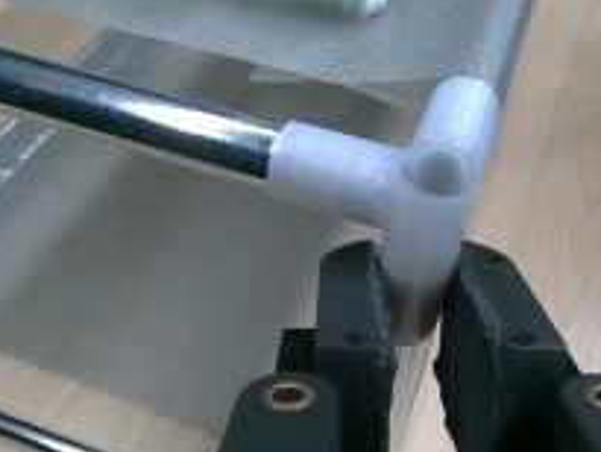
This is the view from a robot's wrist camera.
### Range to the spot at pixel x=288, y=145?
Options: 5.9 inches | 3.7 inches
3.7 inches

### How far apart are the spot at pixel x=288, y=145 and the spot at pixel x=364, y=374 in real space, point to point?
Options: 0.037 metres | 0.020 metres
0.037 metres

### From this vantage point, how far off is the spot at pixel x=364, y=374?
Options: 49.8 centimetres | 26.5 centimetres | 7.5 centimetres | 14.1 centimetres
7.5 centimetres

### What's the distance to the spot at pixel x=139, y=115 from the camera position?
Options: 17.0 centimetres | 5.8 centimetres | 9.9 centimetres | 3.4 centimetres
9.9 centimetres

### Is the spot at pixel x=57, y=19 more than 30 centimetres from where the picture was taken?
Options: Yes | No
Yes

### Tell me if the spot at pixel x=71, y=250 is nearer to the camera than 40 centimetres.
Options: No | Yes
Yes

